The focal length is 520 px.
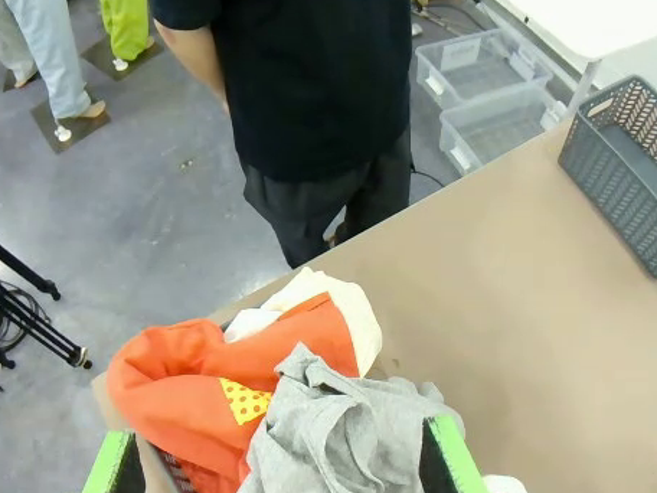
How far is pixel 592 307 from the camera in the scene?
2.345ft

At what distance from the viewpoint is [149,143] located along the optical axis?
78.21 inches

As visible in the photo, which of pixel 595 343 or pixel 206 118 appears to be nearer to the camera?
pixel 595 343

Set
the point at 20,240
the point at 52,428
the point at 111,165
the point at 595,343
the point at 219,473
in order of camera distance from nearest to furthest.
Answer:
the point at 219,473 < the point at 595,343 < the point at 52,428 < the point at 20,240 < the point at 111,165

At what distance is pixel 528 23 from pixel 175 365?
102.20 inches

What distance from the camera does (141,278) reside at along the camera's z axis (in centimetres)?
168.6

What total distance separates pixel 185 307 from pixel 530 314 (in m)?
1.203

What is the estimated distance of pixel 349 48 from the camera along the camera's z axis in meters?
0.735

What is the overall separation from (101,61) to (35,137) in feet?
1.725

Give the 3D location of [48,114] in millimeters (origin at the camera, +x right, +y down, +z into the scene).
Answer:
(-1269, -621, 2094)

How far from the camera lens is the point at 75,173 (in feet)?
6.290

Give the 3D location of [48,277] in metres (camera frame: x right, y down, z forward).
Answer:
(-1.005, 0.106, 1.684)

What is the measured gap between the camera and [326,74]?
0.761 metres

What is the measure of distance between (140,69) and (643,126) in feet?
6.870

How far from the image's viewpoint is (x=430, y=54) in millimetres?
2083

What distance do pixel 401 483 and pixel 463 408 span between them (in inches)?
8.34

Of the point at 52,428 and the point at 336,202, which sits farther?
the point at 52,428

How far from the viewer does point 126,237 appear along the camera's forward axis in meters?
1.769

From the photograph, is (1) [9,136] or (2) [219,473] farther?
(1) [9,136]

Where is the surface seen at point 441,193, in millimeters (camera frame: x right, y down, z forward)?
(179, -83, 806)

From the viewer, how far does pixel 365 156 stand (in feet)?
3.138

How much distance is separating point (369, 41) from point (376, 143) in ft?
0.781

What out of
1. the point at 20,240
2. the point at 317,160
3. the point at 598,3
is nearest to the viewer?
the point at 317,160
